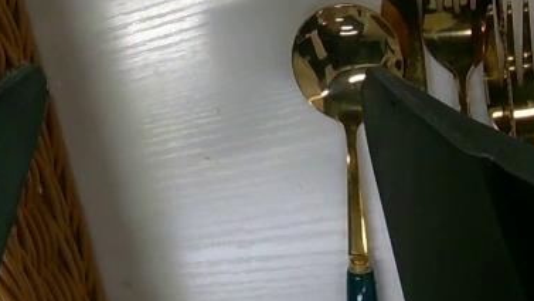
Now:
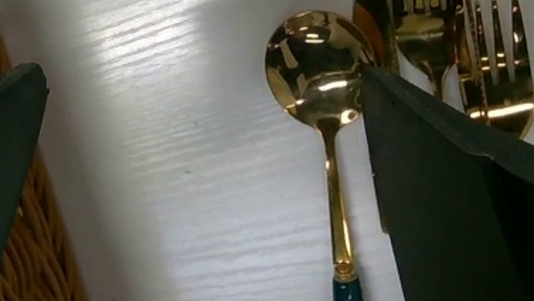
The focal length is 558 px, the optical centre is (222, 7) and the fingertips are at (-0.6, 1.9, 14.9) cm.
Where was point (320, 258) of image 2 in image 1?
[335, 250]
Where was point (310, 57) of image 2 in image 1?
[340, 49]
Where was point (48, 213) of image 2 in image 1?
[67, 192]
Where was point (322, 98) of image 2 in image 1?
[348, 90]
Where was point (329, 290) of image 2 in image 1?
[343, 281]
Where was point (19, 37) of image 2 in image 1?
[45, 17]
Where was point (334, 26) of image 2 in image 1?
[368, 18]
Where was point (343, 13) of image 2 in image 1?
[372, 7]
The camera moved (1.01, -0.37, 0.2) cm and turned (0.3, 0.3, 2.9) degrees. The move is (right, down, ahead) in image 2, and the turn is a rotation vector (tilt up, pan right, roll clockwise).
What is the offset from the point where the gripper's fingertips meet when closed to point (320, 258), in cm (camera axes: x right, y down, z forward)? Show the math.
Match in image 1: (335, 250)
Lens distortion: small
Corrected for the turn = (335, 250) rotated by (-0.3, -0.3, -2.9) degrees = (344, 247)
Disparity in x = 344 - 320 = 24 px
Pixels from centre = 344 - 222 = 122 px
Depth = (focal length · move right - pixels from centre · move ahead) / disparity = (558 · 1.01 - 122 · 0.2) / 24 = (563.58 - 24.4) / 24 = 539.18 / 24 = 22.5 cm
Right of the camera = (x - centre x) · depth / focal length = (320 - 222) · 22.5 / 558 = 4.0 cm
Down from the camera = (y - centre y) · depth / focal length = (258 - 7) · 22.5 / 558 = 10.1 cm
Offset = (right, down, depth) - fingertips = (4.0, 10.1, 22.5) - (-0.6, 1.9, 14.9) = (4.6, 8.2, 7.6) cm
If I closed now, would that point be between the fingertips? no
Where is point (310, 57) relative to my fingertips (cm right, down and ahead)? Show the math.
Match in image 1: (340, 49)
Lens distortion: small
Corrected for the turn = (340, 49) rotated by (-0.3, -0.3, -2.9) degrees = (339, 46)
Disparity in x = 339 - 310 = 29 px
Pixels from centre = 339 - 222 = 117 px
Depth = (focal length · move right - pixels from centre · move ahead) / disparity = (558 · 1.01 - 117 · 0.2) / 29 = (563.58 - 23.4) / 29 = 540.18 / 29 = 18.6 cm
Right of the camera = (x - centre x) · depth / focal length = (310 - 222) · 18.6 / 558 = 2.9 cm
Down from the camera = (y - centre y) · depth / focal length = (57 - 7) · 18.6 / 558 = 1.7 cm
Offset = (right, down, depth) - fingertips = (2.9, 1.7, 18.6) - (-0.6, 1.9, 14.9) = (3.5, -0.2, 3.7) cm
If I closed now, would that point be between the fingertips? no
